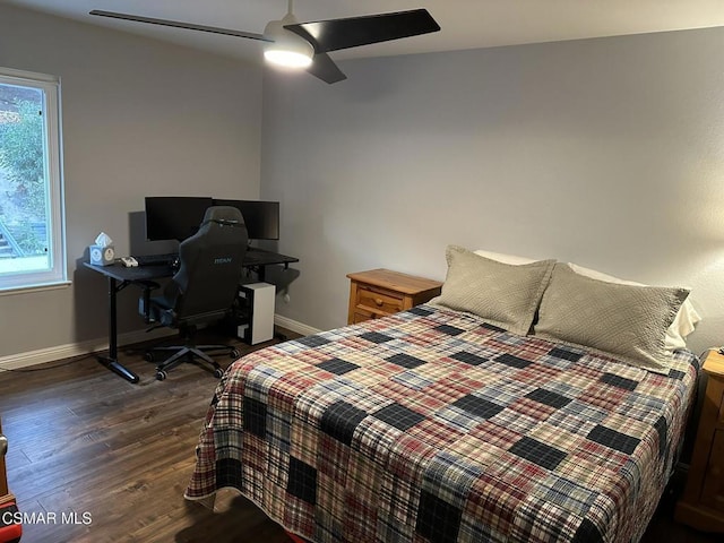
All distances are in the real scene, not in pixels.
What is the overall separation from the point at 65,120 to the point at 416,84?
2.40 metres

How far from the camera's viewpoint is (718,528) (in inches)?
88.1

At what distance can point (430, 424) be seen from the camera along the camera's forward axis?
1.65m

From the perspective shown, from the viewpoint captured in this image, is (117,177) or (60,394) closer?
(60,394)

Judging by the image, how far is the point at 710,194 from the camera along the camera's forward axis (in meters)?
2.55

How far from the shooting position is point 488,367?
2207mm

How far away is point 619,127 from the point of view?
110 inches

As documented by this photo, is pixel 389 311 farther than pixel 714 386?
Yes

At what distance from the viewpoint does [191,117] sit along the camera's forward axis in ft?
13.4

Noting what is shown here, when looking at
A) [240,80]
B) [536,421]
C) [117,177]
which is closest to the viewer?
[536,421]

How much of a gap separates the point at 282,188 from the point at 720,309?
3.35 metres

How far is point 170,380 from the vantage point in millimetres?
3404

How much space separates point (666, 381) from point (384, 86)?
8.85 ft

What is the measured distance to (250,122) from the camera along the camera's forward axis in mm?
4523

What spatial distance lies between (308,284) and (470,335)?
2.13 meters

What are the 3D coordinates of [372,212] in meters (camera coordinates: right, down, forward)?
(0.08, -0.46, 3.96)

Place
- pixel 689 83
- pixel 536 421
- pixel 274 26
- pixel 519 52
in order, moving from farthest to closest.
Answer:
pixel 519 52 → pixel 689 83 → pixel 274 26 → pixel 536 421

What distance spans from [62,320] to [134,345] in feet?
1.82

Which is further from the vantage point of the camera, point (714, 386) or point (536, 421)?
point (714, 386)

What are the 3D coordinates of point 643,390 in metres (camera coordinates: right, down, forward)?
(1.14, 0.49, 2.06)

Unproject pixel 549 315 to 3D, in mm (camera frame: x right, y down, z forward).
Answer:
(979, 228, 2648)

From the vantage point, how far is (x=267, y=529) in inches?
83.9

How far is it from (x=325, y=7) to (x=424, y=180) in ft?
4.63
